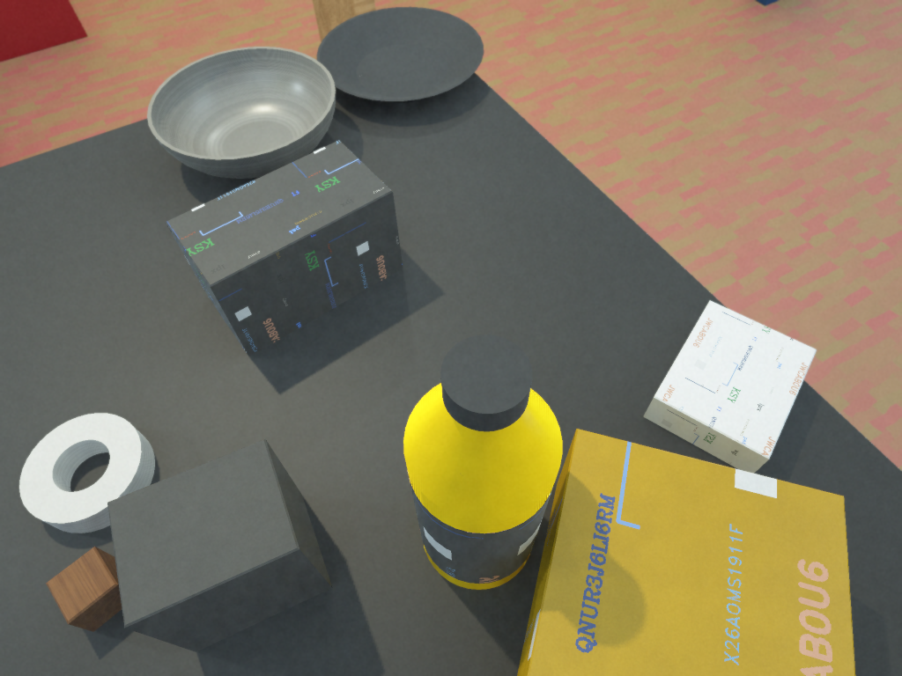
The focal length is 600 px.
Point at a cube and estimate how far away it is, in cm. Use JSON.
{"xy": [88, 590], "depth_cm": 30.3}
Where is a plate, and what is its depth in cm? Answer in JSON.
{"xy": [401, 54], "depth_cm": 60.5}
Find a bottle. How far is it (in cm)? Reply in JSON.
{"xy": [482, 463], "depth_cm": 21.1}
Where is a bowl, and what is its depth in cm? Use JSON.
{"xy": [243, 111], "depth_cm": 55.3}
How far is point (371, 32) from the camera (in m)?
0.61
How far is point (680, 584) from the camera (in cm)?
25.1
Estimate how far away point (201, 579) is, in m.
0.25
